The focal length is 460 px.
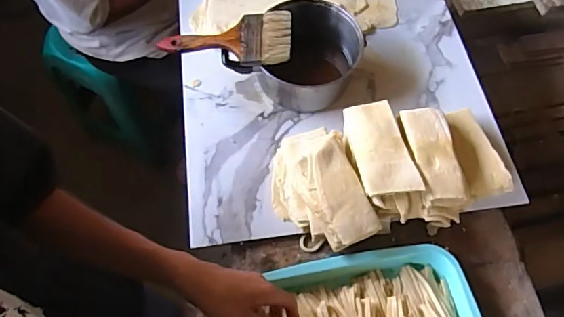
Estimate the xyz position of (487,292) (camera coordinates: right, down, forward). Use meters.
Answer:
(0.280, 0.181, 0.653)

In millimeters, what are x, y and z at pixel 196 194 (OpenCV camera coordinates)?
(-127, 53, 690)

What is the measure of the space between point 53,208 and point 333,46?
52.6 cm

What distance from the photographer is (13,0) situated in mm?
1743

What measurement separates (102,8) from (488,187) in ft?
2.517

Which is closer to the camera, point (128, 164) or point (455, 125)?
point (455, 125)

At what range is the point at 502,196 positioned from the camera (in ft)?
2.227

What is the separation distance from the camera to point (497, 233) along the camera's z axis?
67.9 cm

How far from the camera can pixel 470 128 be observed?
27.13 inches

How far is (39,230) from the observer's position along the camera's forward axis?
0.452m

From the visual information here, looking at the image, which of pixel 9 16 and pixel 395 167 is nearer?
pixel 395 167

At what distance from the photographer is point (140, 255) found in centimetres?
47.5

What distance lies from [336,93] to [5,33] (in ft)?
5.467

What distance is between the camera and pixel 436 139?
626 mm

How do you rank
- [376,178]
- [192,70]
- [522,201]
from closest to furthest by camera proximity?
[376,178] < [522,201] < [192,70]

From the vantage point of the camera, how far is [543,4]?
3.411 feet

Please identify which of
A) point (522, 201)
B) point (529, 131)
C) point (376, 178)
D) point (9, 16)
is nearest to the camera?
point (376, 178)

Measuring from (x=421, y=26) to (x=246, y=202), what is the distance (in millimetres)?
448

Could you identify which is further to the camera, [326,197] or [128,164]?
[128,164]

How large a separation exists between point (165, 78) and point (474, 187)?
75.6 cm

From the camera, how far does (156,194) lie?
1.495 m

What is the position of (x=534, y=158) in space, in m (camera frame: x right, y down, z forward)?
(0.621, -0.001, 1.153)

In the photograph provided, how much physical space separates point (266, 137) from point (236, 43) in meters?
0.153
